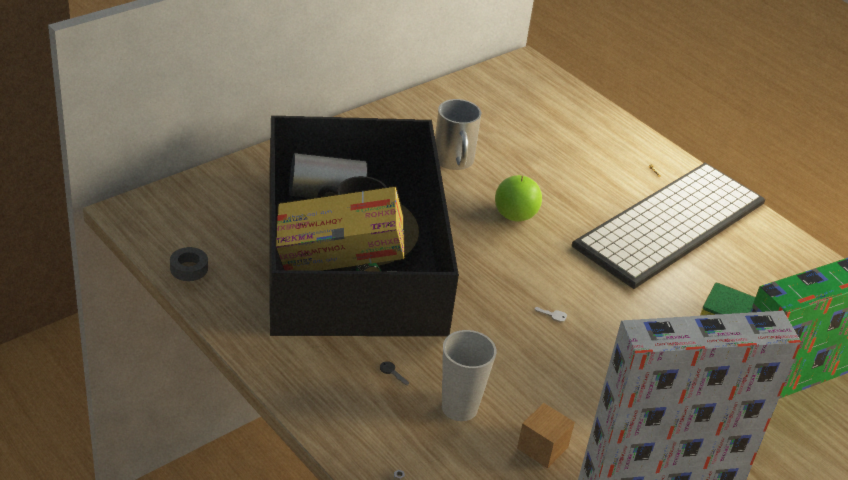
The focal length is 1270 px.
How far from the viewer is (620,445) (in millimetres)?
1533

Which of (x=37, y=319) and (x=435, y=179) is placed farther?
(x=37, y=319)

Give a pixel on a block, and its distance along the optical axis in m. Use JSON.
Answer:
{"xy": [545, 435], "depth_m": 1.654}

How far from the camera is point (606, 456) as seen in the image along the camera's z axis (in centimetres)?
154.2

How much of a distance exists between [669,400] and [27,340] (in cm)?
170.7

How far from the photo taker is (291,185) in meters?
1.99

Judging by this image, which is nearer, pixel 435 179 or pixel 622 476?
pixel 622 476

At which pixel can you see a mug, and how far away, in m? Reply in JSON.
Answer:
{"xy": [321, 174], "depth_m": 1.979}

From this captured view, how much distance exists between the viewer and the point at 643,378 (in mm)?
1460

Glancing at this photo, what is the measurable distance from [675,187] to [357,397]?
0.73m

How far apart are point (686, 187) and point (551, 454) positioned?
68.6 cm

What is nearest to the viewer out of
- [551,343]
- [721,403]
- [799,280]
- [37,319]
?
[721,403]

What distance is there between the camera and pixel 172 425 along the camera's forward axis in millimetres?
2478

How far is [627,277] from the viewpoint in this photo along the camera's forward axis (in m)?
1.97

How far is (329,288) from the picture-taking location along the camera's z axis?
176.8 centimetres

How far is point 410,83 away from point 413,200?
0.36 metres

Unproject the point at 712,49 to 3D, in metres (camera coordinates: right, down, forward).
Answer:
(0.913, -0.603, 4.017)

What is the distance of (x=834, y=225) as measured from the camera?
3.37 metres

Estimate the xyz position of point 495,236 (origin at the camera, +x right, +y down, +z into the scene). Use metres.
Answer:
(0.115, -0.006, 2.040)
